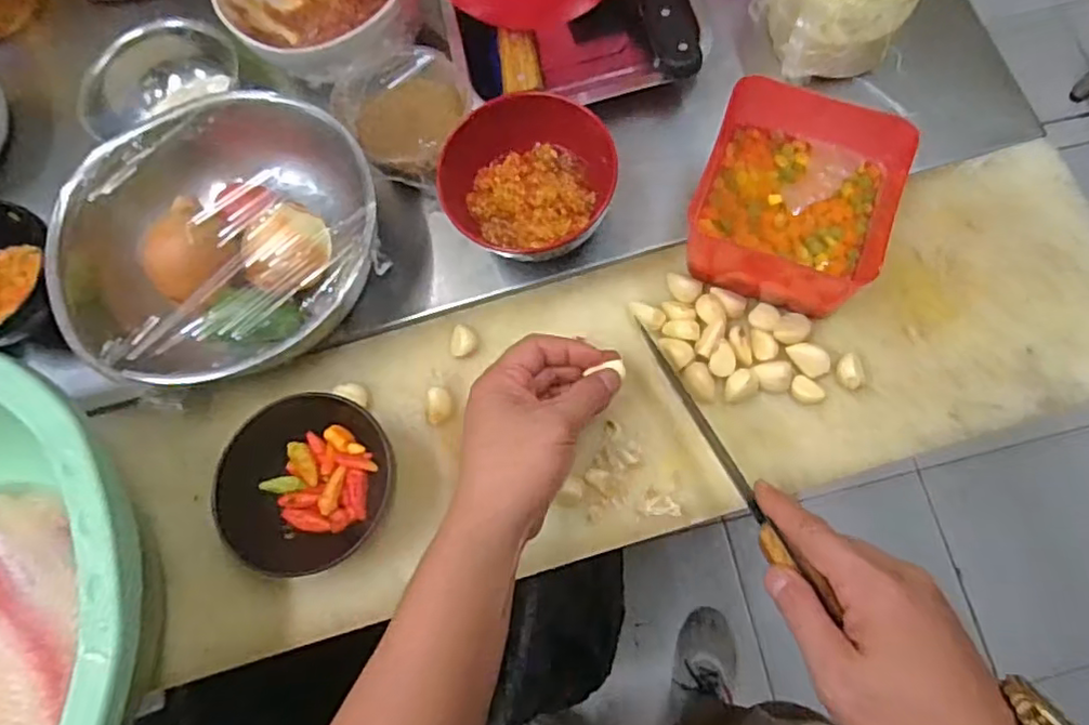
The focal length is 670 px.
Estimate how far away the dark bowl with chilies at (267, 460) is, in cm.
44.9
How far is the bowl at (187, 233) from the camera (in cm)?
47.9
